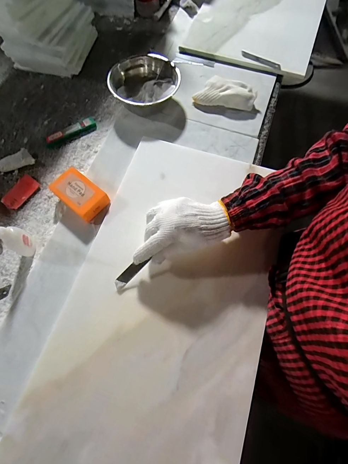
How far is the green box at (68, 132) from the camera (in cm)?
52.1
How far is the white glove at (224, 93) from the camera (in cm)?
52.5
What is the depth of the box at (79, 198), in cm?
44.3
